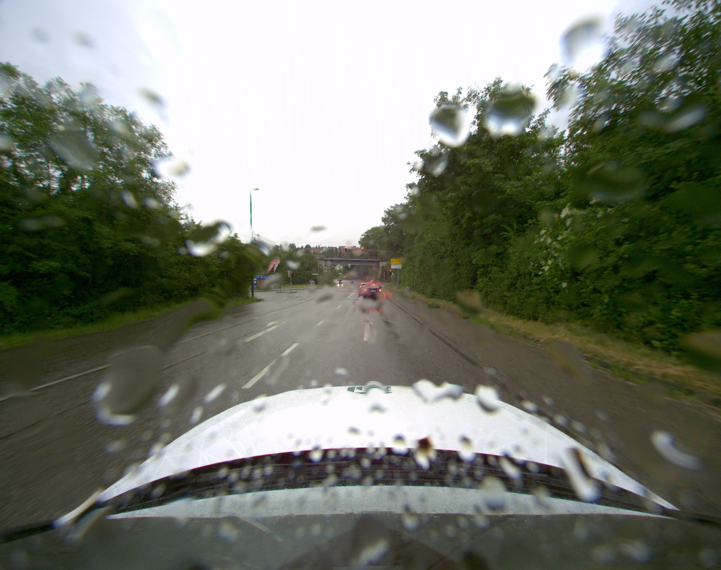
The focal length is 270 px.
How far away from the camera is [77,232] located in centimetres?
1175

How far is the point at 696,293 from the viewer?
4.44m

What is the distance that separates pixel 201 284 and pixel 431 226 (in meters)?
20.1

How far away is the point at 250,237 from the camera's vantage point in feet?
80.4

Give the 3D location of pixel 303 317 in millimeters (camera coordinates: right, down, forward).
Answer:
(-2729, 1500, 11938)

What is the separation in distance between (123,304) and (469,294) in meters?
16.9

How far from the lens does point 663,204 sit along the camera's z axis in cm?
515

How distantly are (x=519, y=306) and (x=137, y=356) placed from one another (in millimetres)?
10728

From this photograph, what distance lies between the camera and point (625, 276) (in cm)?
546

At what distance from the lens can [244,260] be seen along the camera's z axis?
2271 cm

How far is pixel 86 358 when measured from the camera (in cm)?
576

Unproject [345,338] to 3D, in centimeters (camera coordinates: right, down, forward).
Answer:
(-54, 149, 734)

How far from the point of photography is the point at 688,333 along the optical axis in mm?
4532

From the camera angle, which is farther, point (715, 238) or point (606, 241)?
point (606, 241)

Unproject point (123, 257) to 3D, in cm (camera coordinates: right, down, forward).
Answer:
(-1126, -121, 1256)

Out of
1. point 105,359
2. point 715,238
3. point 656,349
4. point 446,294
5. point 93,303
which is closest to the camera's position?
point 715,238

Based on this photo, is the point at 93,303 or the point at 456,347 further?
the point at 93,303

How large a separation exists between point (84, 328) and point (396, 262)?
113 feet

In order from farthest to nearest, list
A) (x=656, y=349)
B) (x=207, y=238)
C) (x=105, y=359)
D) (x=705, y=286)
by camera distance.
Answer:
(x=207, y=238) → (x=105, y=359) → (x=656, y=349) → (x=705, y=286)

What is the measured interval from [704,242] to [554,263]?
10.6ft

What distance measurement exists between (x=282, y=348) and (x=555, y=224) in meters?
8.47

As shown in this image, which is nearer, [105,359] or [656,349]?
[656,349]

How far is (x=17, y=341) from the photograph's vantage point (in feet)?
23.8
